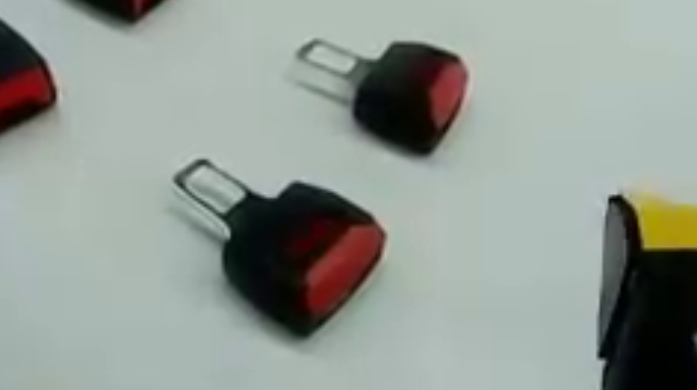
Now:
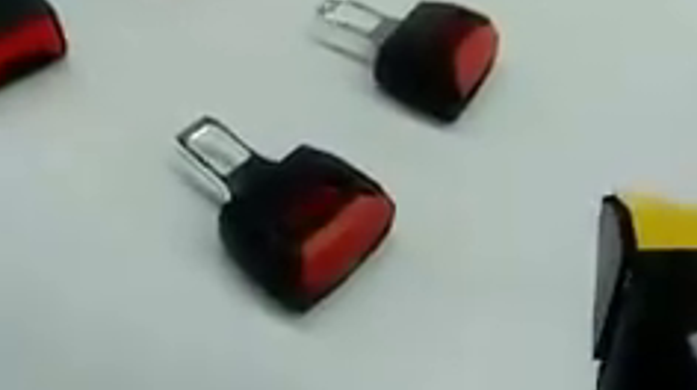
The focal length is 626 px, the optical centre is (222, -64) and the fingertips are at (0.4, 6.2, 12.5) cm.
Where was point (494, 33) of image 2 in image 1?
[464, 70]
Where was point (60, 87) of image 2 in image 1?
[50, 133]
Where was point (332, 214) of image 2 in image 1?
[329, 244]
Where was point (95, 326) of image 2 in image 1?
[109, 359]
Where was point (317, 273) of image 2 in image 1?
[319, 300]
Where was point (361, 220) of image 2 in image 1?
[356, 249]
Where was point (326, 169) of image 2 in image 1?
[321, 203]
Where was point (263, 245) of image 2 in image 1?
[266, 276]
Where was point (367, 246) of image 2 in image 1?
[361, 273]
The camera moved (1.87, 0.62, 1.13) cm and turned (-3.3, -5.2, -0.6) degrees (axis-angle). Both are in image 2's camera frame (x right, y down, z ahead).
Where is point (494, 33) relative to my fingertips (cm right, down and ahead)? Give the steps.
Match in image 1: (464, 70)
Lens distortion: too large to triangulate
Depth ~ 27.4 cm
Right of the camera ~ 12.9 cm
Down from the camera ~ 4.6 cm
Offset = (right, down, depth) - fingertips = (12.9, 4.6, 27.4) - (0.4, 6.2, 12.5) = (12.5, -1.6, 14.9) cm
If I closed now, would that point be between the fingertips? no
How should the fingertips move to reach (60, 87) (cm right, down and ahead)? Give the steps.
Match in image 1: (50, 133)
Lens distortion: too large to triangulate
Depth ~ 28.4 cm
Right of the camera ~ -7.7 cm
Down from the camera ~ 7.2 cm
Offset = (right, down, depth) - fingertips = (-7.7, 7.2, 28.4) - (0.4, 6.2, 12.5) = (-8.1, 1.0, 15.9) cm
If I closed now, would that point be between the fingertips? no
